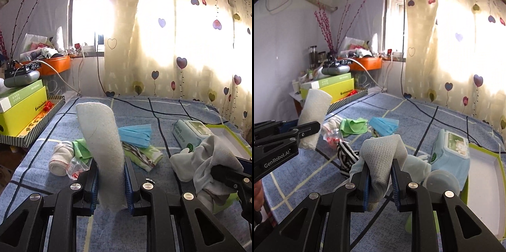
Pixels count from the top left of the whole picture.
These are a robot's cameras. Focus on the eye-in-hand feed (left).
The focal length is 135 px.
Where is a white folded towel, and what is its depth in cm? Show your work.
Position in the image: (104, 142)
Opposite edges: (94, 158), (123, 151)
Size in pixels = √((123 − 94)² + (158 − 151)²) = 30 px
True size ≈ 2.5 cm
Depth = focal length × true size ÷ size in pixels = 135 × 2.5 ÷ 30 = 11.2 cm
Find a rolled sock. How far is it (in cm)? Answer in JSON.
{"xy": [61, 160], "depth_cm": 24.3}
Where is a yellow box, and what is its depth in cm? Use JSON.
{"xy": [16, 113], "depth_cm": 36.0}
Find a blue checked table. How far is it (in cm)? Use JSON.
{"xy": [40, 176], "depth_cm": 24.2}
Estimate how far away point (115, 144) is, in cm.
10.9
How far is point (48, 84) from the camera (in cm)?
60.4
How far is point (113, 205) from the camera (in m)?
0.103
